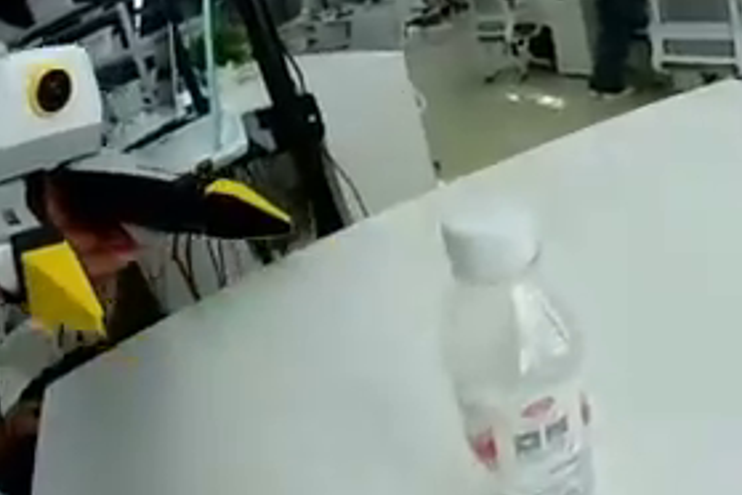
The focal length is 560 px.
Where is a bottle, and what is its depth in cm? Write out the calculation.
Pixel: (514, 339)
Edges: (453, 379), (582, 344)
Apparent size = √((582 - 453)² + (379 - 344)²) = 134 px
True size ≈ 5.2 cm
Depth = focal length · true size / apparent size = 560 · 5.2 / 134 = 21.7 cm
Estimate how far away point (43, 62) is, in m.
0.197
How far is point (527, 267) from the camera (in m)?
0.196
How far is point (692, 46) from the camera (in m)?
2.357
